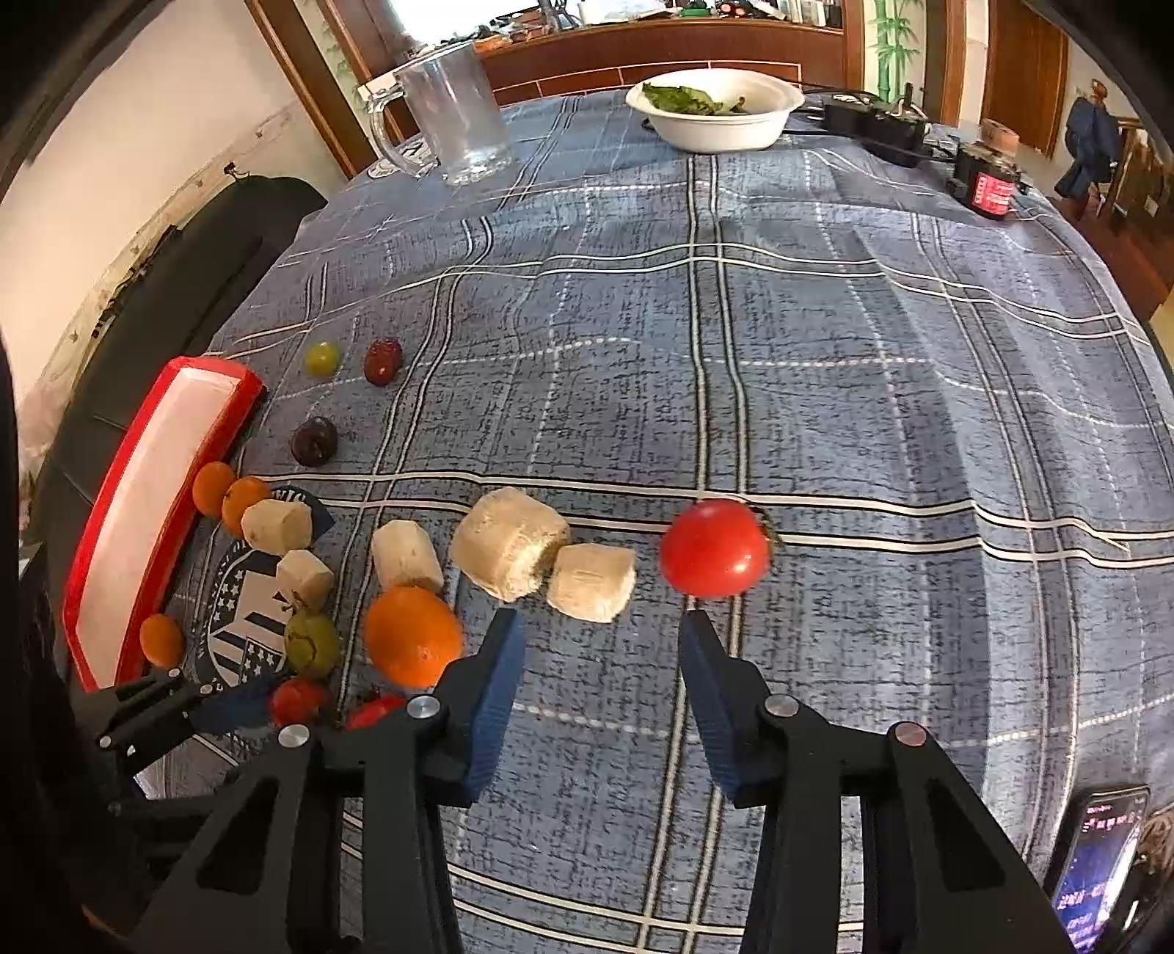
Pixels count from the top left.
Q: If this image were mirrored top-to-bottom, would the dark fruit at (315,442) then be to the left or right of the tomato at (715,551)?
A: left
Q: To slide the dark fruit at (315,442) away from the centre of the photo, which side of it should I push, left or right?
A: right
